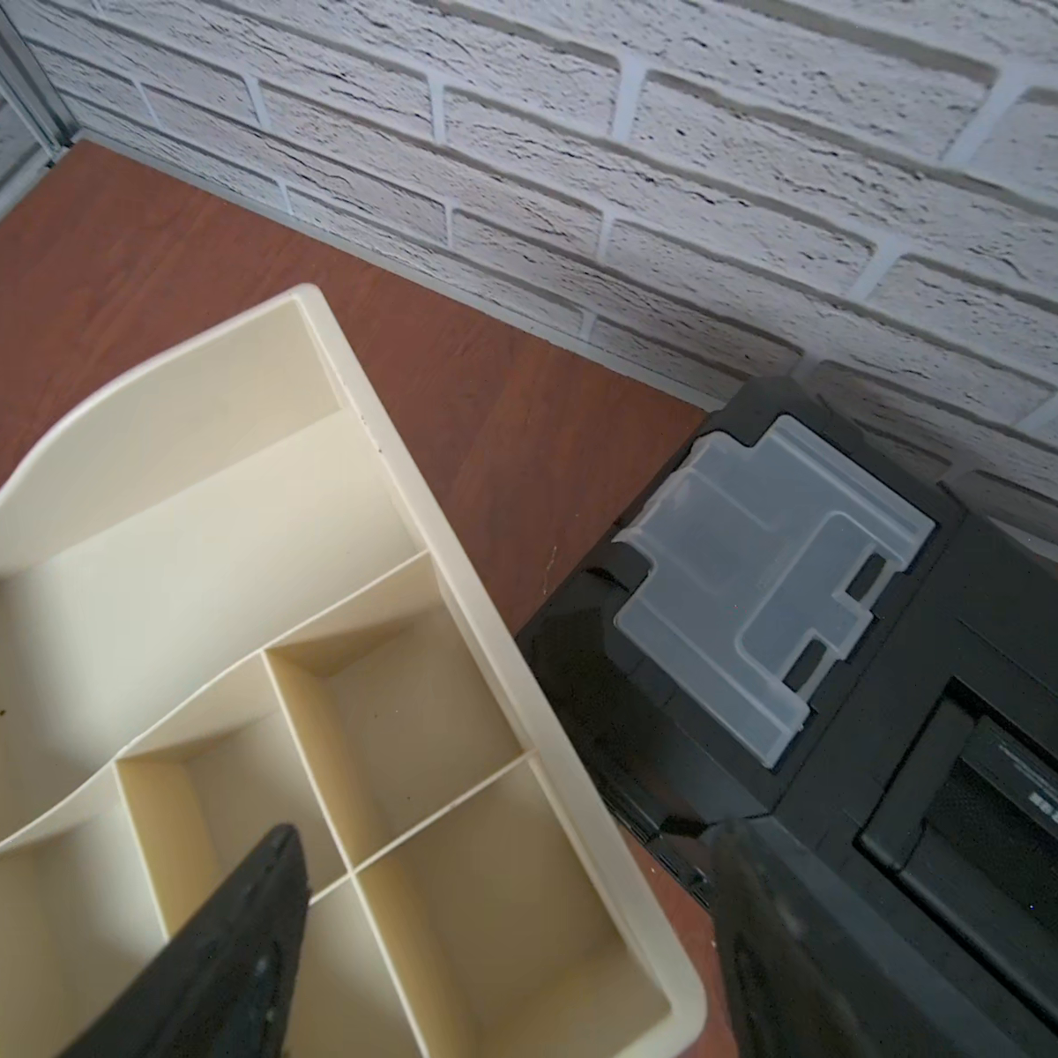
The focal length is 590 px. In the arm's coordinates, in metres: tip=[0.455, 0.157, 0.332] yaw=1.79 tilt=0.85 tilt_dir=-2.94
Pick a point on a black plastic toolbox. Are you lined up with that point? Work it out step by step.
Black plastic toolbox: at (1023, 732)
Going straight down, the gripper lands at: (509, 800)
Gap right in the picture ~ 0.195 m
Gap up in the picture ~ 0.029 m
Picture right, in the arm's axes = (cos(yaw), sin(yaw)) = (cos(1.79), sin(1.79)) = (-0.217, 0.976)
Picture up, in the arm's axes = (-sin(yaw), cos(yaw)) = (-0.976, -0.217)
Move = gap right * picture right + gap up * picture up = 0.195 * (-0.217, 0.976) + 0.029 * (-0.976, -0.217) = (-0.071, 0.184) m
Target = tip + move = (0.455, 0.157) + (-0.071, 0.184) = (0.384, 0.341) m
Length of the move = sqrt((-0.071)**2 + 0.184**2) = 0.197 m
Lined up (within 0.02 m)? 0.197 >= 0.02, so no
